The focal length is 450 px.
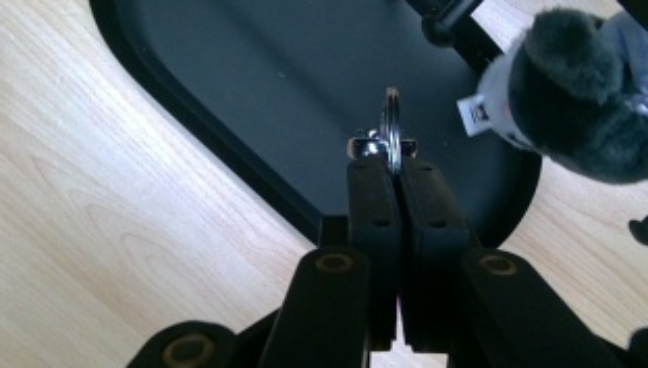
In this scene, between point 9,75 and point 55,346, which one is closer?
point 9,75

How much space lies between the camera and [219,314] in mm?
311

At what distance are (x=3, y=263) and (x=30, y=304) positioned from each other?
0.033 meters

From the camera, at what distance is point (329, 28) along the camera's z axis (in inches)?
10.82

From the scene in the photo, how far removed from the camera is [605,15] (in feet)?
0.866

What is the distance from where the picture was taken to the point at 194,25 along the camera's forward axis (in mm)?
281

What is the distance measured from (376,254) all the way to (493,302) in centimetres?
2.3

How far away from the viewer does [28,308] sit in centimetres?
32.0

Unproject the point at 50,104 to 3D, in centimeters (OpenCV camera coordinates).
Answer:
(-17.4, -5.1, 29.8)

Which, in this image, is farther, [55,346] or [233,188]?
[55,346]

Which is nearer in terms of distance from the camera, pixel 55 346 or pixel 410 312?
pixel 410 312

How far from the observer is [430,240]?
7.8 centimetres

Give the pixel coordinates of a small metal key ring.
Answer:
[391,119]

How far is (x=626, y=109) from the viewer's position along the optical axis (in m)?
0.141

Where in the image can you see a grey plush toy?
(586, 104)

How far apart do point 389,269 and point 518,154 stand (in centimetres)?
22.7

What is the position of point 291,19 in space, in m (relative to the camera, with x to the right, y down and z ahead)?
(-0.019, -0.100, 0.276)

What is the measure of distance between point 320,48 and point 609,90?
176 millimetres

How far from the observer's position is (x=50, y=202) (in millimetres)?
307
